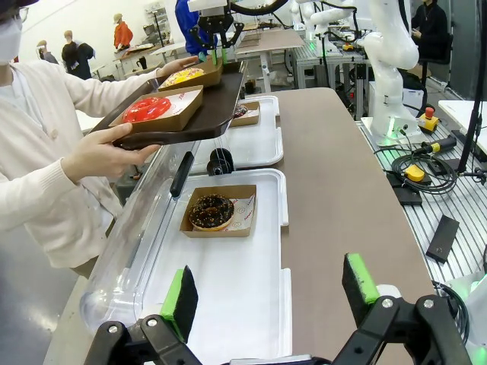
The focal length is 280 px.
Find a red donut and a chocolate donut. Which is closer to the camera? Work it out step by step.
Red donut: at (151, 112), depth ≈ 42.8 cm
Chocolate donut: at (211, 212), depth ≈ 55.2 cm
Depths: 42.8 < 55.2
Closer: red donut
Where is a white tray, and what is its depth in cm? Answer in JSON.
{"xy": [254, 144], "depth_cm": 77.2}
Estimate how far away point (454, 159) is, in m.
0.772
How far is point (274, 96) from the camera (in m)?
0.995
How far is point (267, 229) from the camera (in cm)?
52.7
